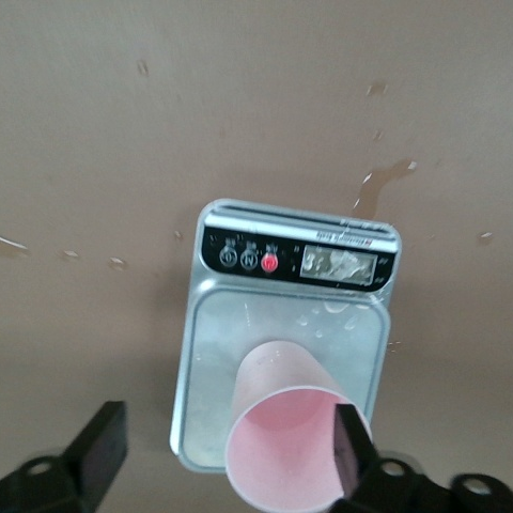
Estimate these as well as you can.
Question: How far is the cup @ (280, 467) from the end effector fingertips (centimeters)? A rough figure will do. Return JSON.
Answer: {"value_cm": 9}

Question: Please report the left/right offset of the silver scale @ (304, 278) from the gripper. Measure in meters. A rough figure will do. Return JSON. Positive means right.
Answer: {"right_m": 0.04}

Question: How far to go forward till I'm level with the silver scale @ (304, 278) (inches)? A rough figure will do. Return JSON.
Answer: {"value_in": 5}

